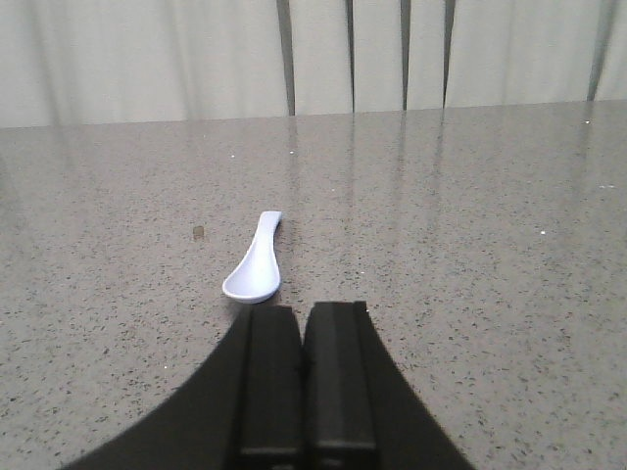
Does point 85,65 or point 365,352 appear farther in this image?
point 85,65

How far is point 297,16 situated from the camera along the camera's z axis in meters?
0.708

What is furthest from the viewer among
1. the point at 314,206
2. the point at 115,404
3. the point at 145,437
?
the point at 314,206

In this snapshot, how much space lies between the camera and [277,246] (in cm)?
38.5

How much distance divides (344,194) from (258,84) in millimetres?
351

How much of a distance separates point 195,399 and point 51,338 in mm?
260

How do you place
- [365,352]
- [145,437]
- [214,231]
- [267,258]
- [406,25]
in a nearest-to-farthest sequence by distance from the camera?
[145,437] < [365,352] < [267,258] < [214,231] < [406,25]

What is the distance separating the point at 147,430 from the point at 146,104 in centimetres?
75.9

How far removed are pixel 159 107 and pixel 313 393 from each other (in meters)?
0.751

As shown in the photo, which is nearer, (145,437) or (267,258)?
(145,437)

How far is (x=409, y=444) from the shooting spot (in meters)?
0.070

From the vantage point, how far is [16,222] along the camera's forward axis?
447 millimetres

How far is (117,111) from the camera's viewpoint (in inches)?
30.32

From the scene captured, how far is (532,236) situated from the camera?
0.378m

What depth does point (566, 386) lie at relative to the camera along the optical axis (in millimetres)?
241

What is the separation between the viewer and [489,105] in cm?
76.4

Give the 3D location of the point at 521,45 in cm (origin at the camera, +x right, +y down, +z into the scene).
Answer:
(33.0, -25.4, 73.9)

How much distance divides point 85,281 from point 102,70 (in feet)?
1.662

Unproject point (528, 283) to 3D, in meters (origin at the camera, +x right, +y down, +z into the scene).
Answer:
(0.149, 0.046, 0.322)

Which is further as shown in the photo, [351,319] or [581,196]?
[581,196]

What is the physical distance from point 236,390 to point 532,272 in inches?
12.03

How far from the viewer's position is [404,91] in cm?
75.6

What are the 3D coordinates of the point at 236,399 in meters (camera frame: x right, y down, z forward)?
(-0.010, 0.029, 0.075)
